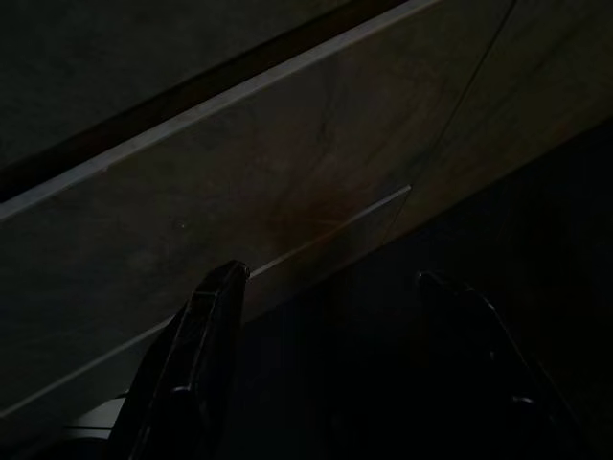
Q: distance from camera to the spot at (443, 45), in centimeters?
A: 21.5
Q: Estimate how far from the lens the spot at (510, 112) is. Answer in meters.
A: 0.385
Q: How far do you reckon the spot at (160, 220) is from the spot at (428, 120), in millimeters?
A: 205
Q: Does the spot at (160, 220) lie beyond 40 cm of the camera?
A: No.
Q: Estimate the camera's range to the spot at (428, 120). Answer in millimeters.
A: 294
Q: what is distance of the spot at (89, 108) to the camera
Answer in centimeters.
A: 13.4
